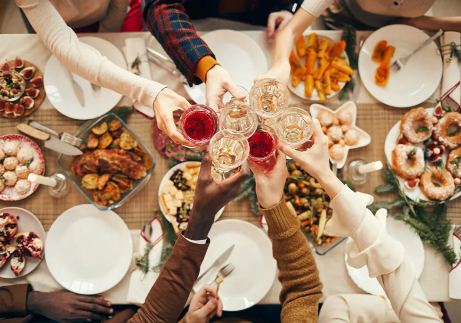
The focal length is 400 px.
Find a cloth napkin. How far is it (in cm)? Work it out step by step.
Position in the image: (151, 276)
Edges: (135, 303), (157, 218)
Size in the image = √((157 - 135)² + (303 - 218)²) = 88 px
Actual size ≈ 26.3 cm
Depth = focal length · actual size / size in the image = 400 · 26.3 / 88 = 119.5 cm
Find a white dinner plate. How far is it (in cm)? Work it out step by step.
Position in the image: (243, 261)
Edges: (232, 219), (250, 307)
Size in the image = √((250 - 232)² + (307 - 219)²) = 90 px
Actual size ≈ 27.3 cm
Depth = focal length · actual size / size in the image = 400 · 27.3 / 90 = 121.3 cm
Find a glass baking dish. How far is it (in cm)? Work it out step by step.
Position in the image: (77, 178)
Edges: (76, 135), (142, 187)
Size in the image = √((142 - 76)² + (187 - 135)²) = 84 px
Actual size ≈ 25.3 cm
Depth = focal length · actual size / size in the image = 400 · 25.3 / 84 = 120.5 cm
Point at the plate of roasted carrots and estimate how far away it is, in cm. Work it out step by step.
Position in the image: (405, 77)
Edges: (367, 38), (432, 93)
Size in the image = √((432 - 367)² + (93 - 38)²) = 85 px
Actual size ≈ 27.3 cm
Depth = focal length · actual size / size in the image = 400 · 27.3 / 85 = 128.5 cm
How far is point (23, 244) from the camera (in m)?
1.187
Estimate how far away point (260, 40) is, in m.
1.291
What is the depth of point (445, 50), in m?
1.262
